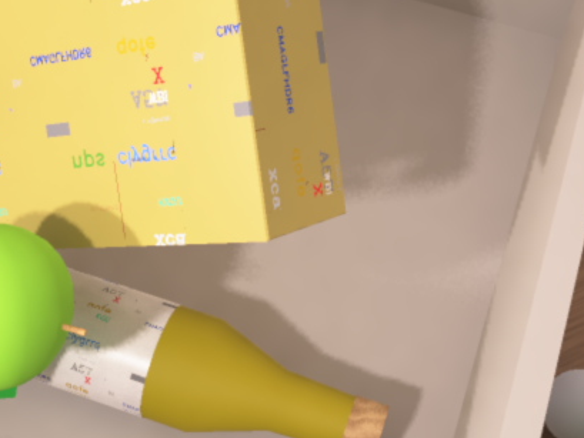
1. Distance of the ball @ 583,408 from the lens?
61.0 cm.
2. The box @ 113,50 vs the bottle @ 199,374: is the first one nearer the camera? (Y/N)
Y.
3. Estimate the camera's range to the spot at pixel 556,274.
43.5 cm.
